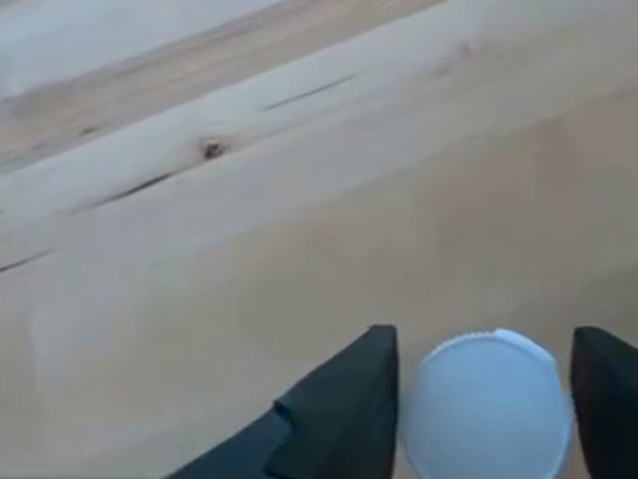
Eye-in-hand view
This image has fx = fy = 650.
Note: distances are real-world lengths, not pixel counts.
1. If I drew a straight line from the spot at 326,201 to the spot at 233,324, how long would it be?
approx 4 centimetres
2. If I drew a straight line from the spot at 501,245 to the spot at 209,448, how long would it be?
approx 9 centimetres
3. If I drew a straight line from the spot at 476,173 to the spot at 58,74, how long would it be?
approx 13 centimetres
